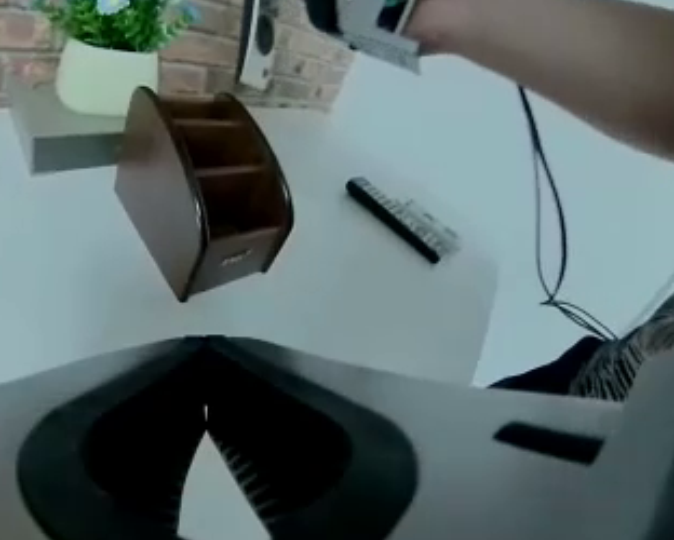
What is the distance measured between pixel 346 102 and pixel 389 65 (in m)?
0.173

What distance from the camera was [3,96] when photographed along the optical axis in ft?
0.745

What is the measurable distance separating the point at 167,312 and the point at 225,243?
72 mm

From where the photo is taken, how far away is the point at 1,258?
0.526 feet

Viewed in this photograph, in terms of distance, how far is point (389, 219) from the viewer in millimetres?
525

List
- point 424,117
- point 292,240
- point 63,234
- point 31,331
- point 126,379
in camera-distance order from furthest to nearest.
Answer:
point 424,117 > point 292,240 > point 63,234 > point 31,331 > point 126,379

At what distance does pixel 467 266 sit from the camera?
580 mm

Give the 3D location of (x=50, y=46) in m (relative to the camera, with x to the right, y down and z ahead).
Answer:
(-0.350, -0.282, 0.239)

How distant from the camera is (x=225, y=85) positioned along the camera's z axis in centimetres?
56.4

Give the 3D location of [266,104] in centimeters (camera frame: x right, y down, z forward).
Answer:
(-14.9, -39.4, 71.1)

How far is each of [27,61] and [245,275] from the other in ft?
1.316

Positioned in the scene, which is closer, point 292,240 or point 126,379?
point 126,379

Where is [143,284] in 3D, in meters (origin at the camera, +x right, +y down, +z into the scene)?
(-0.150, 0.018, 0.233)

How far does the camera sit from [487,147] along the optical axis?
85.5 cm

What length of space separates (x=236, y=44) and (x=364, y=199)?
0.383m

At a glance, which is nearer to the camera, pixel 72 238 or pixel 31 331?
pixel 31 331

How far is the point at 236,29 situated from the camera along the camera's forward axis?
481 mm

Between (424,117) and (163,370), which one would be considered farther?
(424,117)

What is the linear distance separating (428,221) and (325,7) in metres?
0.405

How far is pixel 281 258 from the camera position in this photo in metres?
0.350

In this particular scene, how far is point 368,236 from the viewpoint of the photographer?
47.9 cm

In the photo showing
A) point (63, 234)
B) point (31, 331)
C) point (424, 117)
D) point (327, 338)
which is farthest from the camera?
point (424, 117)

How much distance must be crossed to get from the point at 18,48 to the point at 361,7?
41.7 cm
